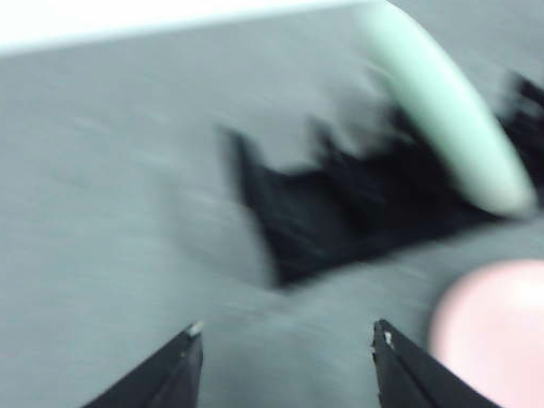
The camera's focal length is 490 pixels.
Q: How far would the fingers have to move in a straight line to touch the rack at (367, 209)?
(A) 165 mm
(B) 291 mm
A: (B) 291 mm
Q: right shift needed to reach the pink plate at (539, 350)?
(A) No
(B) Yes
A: (B) Yes
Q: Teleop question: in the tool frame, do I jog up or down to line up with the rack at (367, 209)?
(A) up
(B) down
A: (B) down
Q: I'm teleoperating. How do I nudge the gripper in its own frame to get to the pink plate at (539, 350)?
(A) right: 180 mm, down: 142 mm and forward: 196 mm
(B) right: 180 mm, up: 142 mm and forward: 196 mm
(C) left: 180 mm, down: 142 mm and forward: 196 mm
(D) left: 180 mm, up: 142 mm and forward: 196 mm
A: (A) right: 180 mm, down: 142 mm and forward: 196 mm
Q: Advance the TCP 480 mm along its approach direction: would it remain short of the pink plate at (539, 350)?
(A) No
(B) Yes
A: (A) No
